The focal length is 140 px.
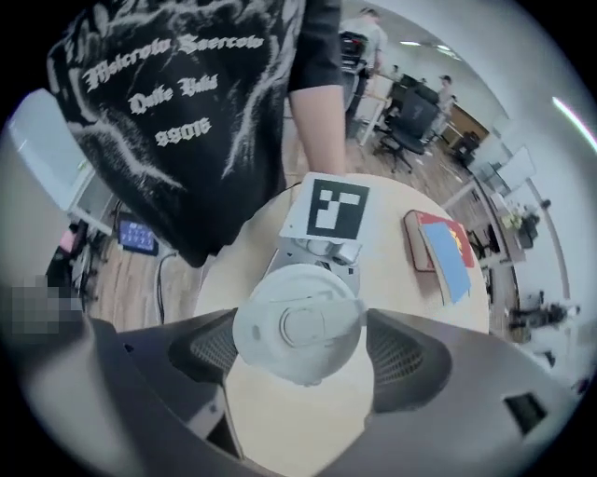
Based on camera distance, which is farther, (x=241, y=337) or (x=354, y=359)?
(x=354, y=359)

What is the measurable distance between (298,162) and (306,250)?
1555 millimetres

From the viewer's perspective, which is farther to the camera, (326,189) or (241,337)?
(326,189)

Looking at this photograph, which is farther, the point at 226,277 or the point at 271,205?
the point at 271,205

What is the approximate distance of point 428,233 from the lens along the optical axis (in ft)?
0.963

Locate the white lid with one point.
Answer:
(298, 321)

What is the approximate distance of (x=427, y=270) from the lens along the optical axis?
0.298 m

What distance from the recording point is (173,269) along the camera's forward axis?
3.010 ft

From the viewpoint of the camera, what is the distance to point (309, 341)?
0.251 ft

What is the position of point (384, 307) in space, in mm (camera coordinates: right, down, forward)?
(194, 157, 280)

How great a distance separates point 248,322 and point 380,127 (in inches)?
127.99

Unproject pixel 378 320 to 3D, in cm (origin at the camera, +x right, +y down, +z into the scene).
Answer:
(5.2, 5.5, 8.1)

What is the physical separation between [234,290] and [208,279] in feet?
0.219

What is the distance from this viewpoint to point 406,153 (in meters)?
1.940

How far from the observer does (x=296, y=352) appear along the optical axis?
0.076 metres

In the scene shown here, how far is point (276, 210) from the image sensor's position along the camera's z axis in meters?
0.355

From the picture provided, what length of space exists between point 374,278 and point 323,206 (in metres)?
0.270

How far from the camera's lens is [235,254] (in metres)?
0.300
